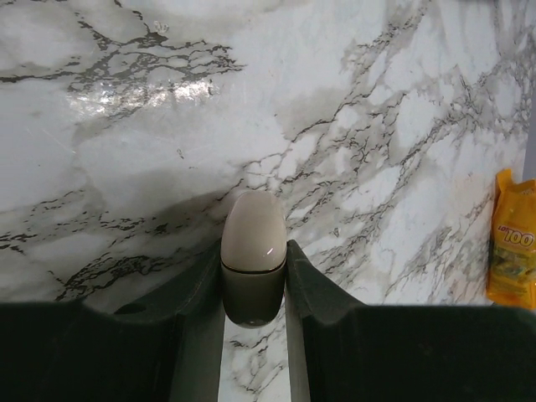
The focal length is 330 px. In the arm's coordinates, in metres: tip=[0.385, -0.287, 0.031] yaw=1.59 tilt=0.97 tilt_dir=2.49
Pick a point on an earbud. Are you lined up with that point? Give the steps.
Earbud: pixel (254, 240)
Going straight down, the gripper lands at: (237, 240)
Offset right in the picture ≈ -0.020 m, ignoring height (the point only appears right of the landing spot because of the viewpoint)
Offset up in the picture ≈ 0.011 m
Picture right, in the arm's axes = (cos(yaw), sin(yaw)) = (cos(1.59), sin(1.59)) = (-0.019, 1.000)
Picture up, in the arm's axes = (-sin(yaw), cos(yaw)) = (-1.000, -0.019)
Move = offset right * picture right + offset up * picture up = -0.020 * (-0.019, 1.000) + 0.011 * (-1.000, -0.019) = (-0.011, -0.020) m
New position = tip + move = (0.385, -0.287) + (-0.011, -0.020) = (0.374, -0.307) m
Distance to move = sqrt((-0.011)^2 + (-0.020)^2) = 0.023 m
Lined up (within 0.02 m)? 0.023 >= 0.02, so no
